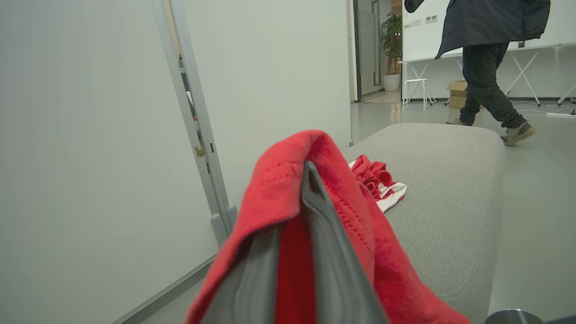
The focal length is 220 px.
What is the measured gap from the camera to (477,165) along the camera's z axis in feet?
2.17

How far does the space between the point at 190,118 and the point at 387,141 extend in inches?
29.90

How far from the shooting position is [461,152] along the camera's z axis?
74.4 cm

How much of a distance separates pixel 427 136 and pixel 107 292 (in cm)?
123.3

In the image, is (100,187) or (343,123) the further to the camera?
(343,123)

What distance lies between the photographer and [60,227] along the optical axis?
0.51 m

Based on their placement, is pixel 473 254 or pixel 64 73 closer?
pixel 473 254

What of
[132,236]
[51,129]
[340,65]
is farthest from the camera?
[340,65]

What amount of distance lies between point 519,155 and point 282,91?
5.360ft

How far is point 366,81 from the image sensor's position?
14.291 feet

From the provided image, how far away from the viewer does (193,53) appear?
2.288 ft

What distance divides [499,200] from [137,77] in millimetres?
1056

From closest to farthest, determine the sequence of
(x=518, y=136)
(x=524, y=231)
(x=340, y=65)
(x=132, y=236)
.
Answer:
(x=132, y=236)
(x=524, y=231)
(x=340, y=65)
(x=518, y=136)

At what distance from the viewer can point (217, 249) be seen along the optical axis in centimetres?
84.4

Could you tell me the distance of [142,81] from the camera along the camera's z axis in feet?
1.99

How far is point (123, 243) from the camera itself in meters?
0.62

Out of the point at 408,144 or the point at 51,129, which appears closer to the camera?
the point at 51,129

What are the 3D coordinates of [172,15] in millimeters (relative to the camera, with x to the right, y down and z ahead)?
(-346, -418, 644)

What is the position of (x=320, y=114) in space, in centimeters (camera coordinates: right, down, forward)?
(17.5, -21.6, 119.9)

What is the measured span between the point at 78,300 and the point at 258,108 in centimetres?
81.3

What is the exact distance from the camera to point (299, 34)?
1.01 m

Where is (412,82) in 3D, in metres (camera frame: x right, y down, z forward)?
(1.838, -1.074, 3.230)

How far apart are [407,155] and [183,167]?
75.2 centimetres
